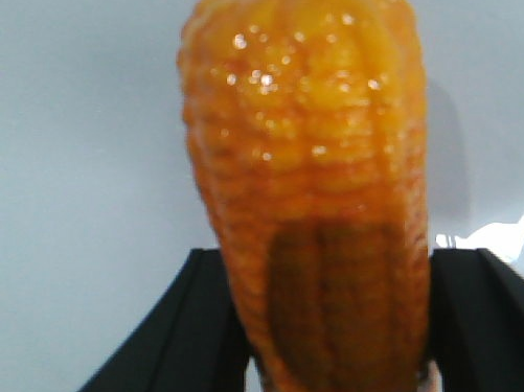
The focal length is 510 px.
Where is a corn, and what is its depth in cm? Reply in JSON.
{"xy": [303, 84], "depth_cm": 7.3}
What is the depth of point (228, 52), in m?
0.07
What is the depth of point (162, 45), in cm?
13.9
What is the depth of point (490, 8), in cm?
12.5
